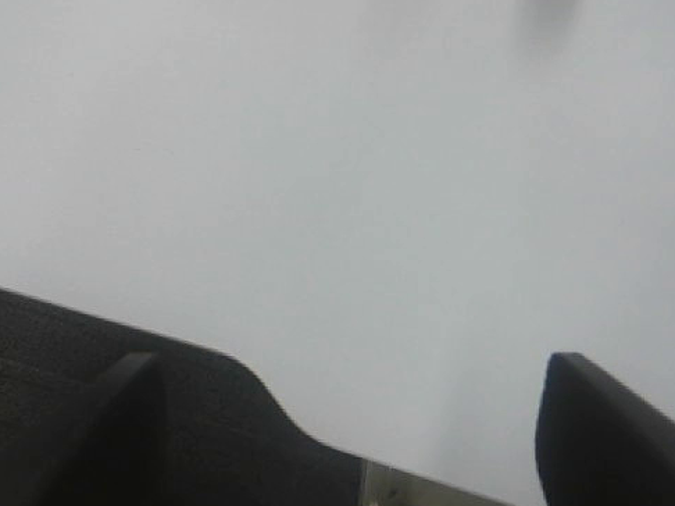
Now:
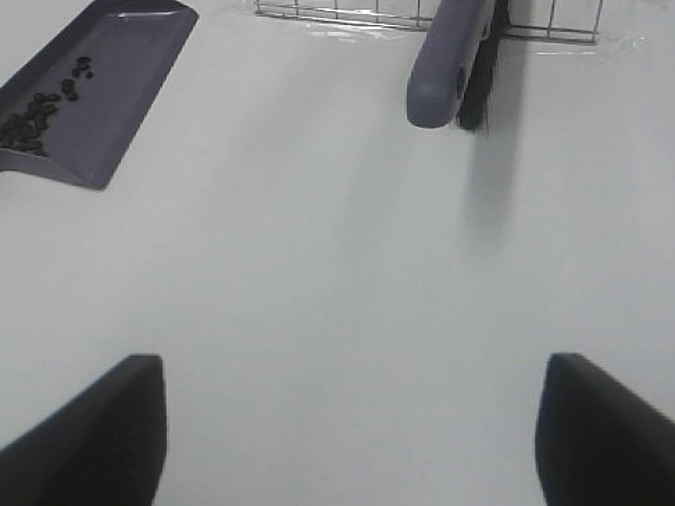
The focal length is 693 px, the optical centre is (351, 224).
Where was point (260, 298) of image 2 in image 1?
[266, 96]
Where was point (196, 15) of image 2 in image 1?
out of view
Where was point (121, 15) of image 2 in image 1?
out of view
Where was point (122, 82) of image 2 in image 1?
out of view
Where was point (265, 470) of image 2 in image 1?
[266, 293]
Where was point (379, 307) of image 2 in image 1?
[404, 118]
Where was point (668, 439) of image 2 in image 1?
on the gripper
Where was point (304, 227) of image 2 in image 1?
[323, 8]
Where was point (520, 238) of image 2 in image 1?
[586, 38]
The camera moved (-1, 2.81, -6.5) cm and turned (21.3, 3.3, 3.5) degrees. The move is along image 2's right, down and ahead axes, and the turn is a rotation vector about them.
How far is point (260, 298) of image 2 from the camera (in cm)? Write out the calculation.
Same point in image 1: (266, 96)
Lens distortion: small
Corrected for the turn = (266, 96) rotated by (-21.3, -3.3, -3.5) degrees = (225, 363)
Disparity in y = 363 − 298 = 65 px
Pixels from centre = 363 − 224 = 139 px
Depth = (focal length × move down − pixels from centre × move ahead) / disparity = (693 × 2.81 − 139 × (-6.5)) / 65 = (1947.33 − (-903.5)) / 65 = 2850.83 / 65 = 43.9 cm
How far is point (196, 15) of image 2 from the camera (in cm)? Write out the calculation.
Same point in image 1: out of view, so can't triangulate
Estimated depth ≈ 62.2 cm
